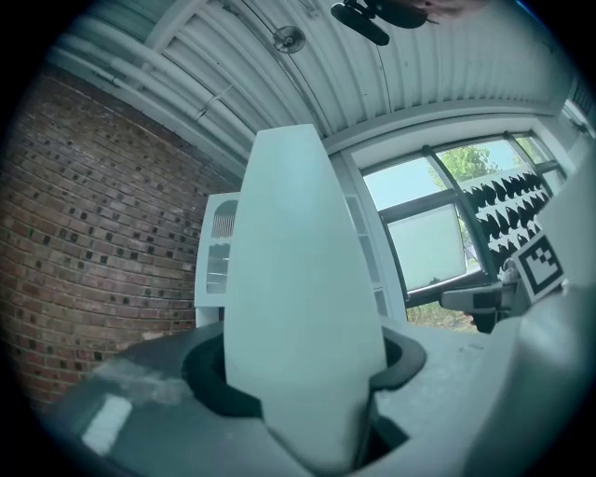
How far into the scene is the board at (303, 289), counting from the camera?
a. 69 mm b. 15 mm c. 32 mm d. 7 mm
a
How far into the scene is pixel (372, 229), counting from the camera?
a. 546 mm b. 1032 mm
b
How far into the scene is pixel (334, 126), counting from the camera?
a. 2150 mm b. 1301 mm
b
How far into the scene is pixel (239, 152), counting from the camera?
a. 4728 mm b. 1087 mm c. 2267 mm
b
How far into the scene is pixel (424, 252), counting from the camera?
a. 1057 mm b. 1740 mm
a
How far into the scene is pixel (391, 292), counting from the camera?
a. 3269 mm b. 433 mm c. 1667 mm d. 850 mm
d
